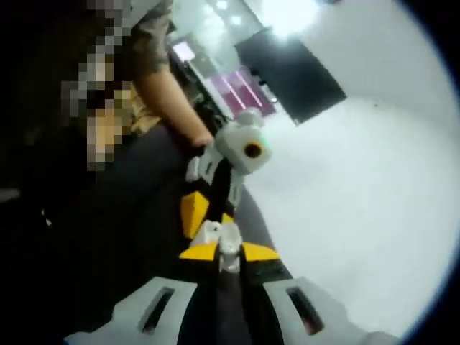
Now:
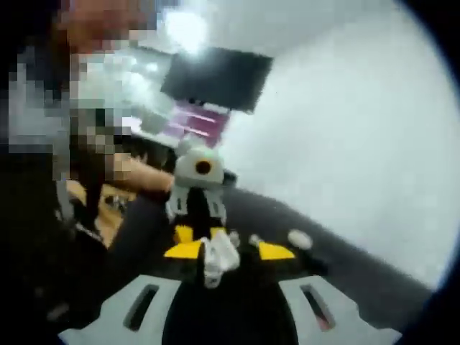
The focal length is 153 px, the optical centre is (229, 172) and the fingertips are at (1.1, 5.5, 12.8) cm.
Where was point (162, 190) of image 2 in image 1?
[188, 136]
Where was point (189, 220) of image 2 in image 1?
[209, 192]
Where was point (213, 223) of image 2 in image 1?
[227, 209]
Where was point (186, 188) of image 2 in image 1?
[221, 157]
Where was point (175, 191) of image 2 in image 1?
[209, 152]
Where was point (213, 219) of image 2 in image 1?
[228, 204]
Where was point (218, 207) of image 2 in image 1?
[236, 194]
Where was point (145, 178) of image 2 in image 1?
[176, 110]
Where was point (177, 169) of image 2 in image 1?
[225, 133]
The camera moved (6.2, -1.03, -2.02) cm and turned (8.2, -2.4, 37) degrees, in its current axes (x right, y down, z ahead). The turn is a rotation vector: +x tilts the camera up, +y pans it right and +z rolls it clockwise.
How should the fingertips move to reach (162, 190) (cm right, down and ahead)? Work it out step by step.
In image 1: (188, 136)
Lens distortion: too large to triangulate
Depth ≈ 30.2 cm
Right of the camera ≈ -14.4 cm
Down from the camera ≈ 3.7 cm
Offset = (right, down, depth) - fingertips = (-14.4, 3.7, 30.2) - (1.1, 5.5, 12.8) = (-15.5, -1.8, 17.4) cm
If I closed now, would that point be between the fingertips? no
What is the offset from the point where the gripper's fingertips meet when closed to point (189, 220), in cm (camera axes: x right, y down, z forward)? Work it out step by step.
In image 1: (209, 192)
Lens distortion: small
Corrected for the turn = (209, 192) rotated by (-8.2, 2.4, -37) degrees = (238, 220)
Disparity in x = 238 - 189 = 49 px
Pixels from centre = 238 - 229 = 9 px
Depth = (focal length · move right - pixels from centre · move ahead) / disparity = (153 · 6.2 - 9 · (-2.02)) / 49 = (948.6 - (-18.18)) / 49 = 966.78 / 49 = 19.7 cm
Right of the camera ≈ -5.5 cm
Down from the camera ≈ 6.5 cm
Offset = (right, down, depth) - fingertips = (-5.5, 6.5, 19.7) - (1.1, 5.5, 12.8) = (-6.6, 1.0, 6.9) cm
If I closed now, would that point be between the fingertips? no
